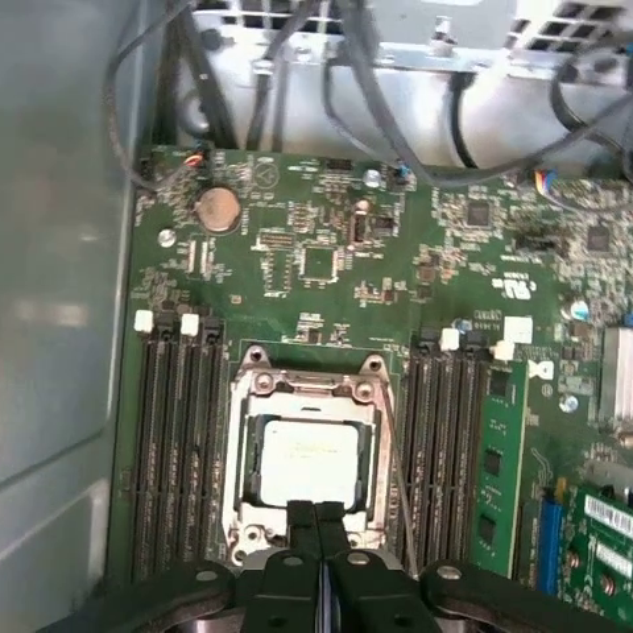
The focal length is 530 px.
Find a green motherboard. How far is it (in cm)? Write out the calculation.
Location: (322, 264)
Edge pixels: (121, 366), (600, 376)
Apparent size = sqrt((600 - 121)^2 + (376 - 366)^2) = 479 px
True size ≈ 22.5 cm
Depth = focal length * true size / apparent size = 530 * 22.5 / 479 = 24.9 cm
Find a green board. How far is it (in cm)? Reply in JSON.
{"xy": [290, 284], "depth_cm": 24.6}
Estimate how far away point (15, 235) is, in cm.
14.9
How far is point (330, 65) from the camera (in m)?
0.257
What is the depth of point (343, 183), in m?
0.247
